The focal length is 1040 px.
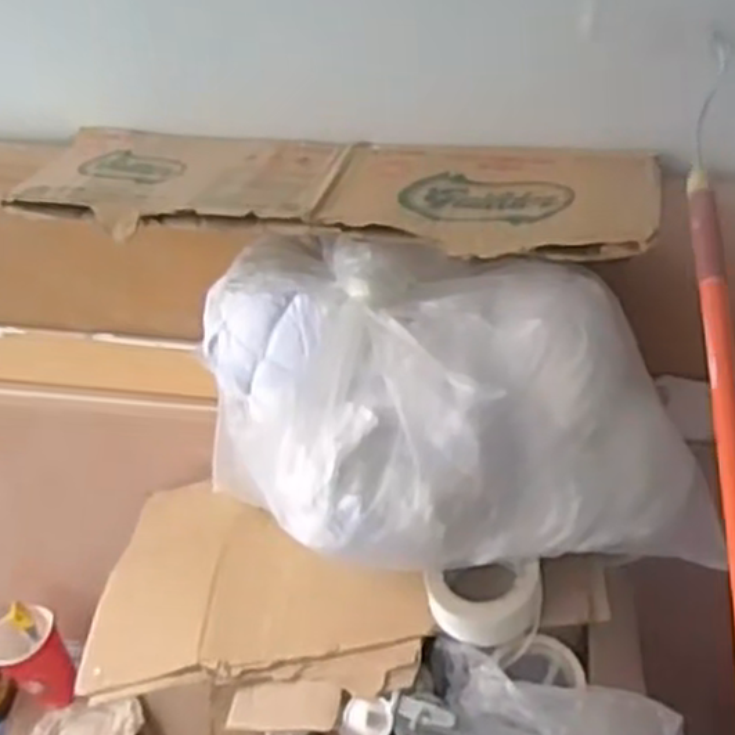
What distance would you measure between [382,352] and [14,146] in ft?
2.05

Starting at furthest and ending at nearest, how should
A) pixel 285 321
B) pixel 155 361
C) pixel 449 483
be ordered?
pixel 155 361 > pixel 285 321 > pixel 449 483

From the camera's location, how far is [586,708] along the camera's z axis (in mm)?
985

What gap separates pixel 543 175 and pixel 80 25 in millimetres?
654

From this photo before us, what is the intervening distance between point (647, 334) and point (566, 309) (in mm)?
238

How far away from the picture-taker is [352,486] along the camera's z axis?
37.00 inches

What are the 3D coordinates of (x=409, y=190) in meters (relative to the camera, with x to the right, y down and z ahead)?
(0.042, -0.179, 1.029)

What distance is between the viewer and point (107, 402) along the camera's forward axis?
151.1 centimetres

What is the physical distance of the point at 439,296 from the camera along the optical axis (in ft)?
3.34

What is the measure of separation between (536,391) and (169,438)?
0.75 metres

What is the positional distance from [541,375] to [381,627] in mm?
322

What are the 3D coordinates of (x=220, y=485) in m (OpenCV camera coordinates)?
(-0.180, 0.142, 1.309)

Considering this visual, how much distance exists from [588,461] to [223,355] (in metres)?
0.39

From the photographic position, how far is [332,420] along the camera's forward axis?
96.3 centimetres

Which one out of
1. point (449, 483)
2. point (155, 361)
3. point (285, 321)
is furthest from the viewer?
point (155, 361)

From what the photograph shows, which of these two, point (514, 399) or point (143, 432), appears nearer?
point (514, 399)

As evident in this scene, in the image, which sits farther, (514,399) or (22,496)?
(22,496)

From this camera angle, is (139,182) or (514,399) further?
(139,182)

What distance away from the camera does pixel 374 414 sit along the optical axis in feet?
3.13

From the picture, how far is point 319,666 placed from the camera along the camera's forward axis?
1099 mm

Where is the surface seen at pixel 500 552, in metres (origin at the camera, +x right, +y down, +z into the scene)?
(0.129, 0.176, 1.018)

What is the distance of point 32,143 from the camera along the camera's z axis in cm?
132.2

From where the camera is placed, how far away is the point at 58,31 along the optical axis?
1.30m
